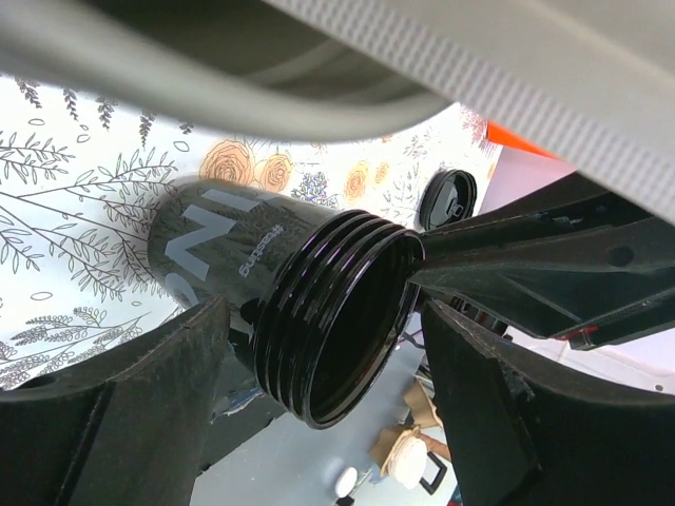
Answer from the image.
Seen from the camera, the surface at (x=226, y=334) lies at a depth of 146 mm.
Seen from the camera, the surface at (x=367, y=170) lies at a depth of 359 mm.
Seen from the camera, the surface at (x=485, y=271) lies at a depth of 174 mm.
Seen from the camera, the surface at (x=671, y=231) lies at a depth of 146 mm.
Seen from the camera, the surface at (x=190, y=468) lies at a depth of 109 mm.
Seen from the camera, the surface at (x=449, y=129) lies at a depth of 482 mm.
